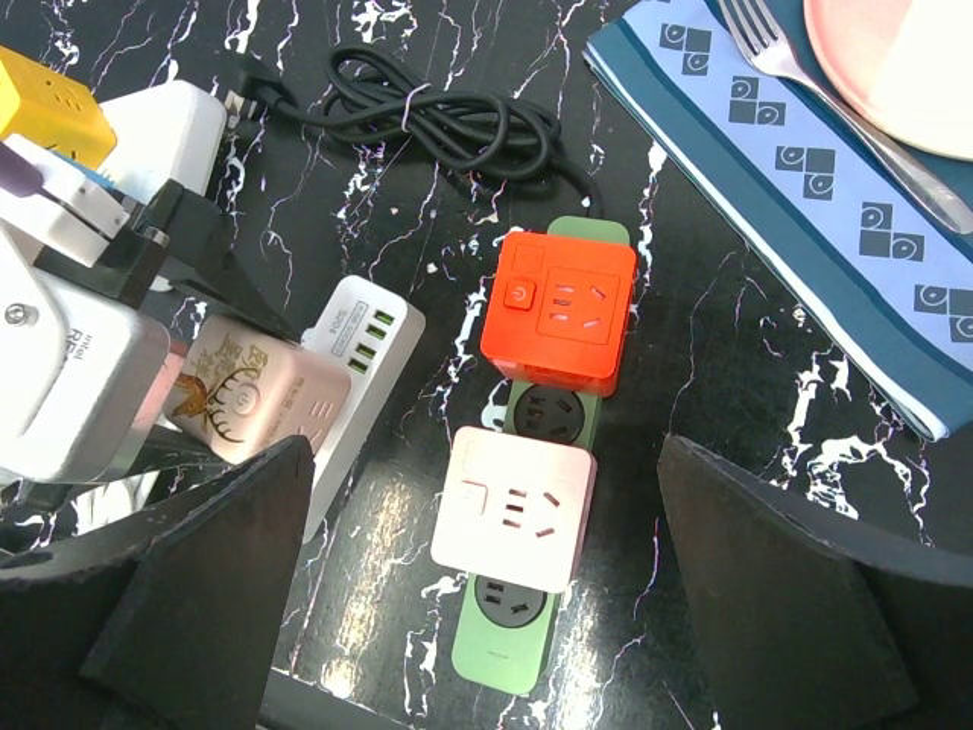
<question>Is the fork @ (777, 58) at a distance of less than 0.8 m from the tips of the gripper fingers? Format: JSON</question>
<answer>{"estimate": true}</answer>
